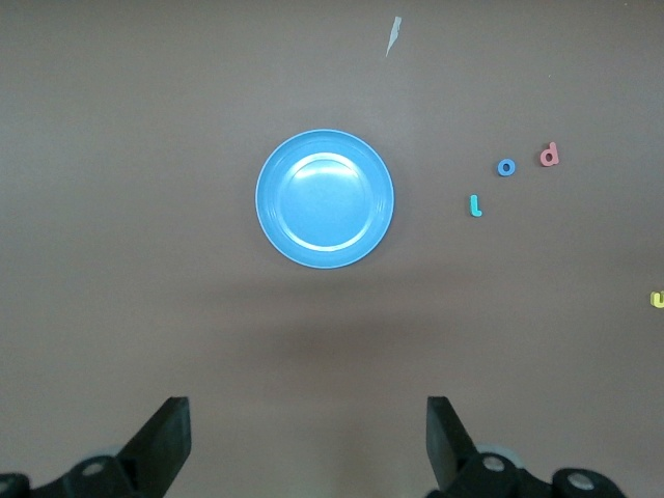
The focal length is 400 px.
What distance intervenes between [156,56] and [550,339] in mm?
726

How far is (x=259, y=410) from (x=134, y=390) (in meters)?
0.21

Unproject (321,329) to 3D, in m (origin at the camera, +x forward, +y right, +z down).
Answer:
(0.627, -0.022, 0.118)

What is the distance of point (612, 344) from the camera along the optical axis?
0.62 metres

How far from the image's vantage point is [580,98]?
1.872 feet

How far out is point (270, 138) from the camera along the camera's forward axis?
0.58 metres

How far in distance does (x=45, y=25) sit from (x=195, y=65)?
21.8 cm

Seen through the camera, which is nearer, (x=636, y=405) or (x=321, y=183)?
(x=321, y=183)

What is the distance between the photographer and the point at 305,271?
61.4 cm

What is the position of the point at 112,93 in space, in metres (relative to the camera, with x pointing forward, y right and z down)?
(0.578, -0.323, -0.232)

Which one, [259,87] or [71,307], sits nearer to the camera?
[259,87]

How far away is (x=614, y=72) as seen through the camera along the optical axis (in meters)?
0.56

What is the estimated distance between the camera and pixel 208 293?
621 millimetres

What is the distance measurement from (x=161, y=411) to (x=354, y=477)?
0.62 m

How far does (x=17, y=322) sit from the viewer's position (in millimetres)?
632

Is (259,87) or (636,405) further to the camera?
(636,405)

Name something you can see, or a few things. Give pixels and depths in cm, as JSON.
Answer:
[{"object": "blue plate", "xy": [325, 198], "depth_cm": 59.3}]

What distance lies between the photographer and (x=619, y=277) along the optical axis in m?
0.61
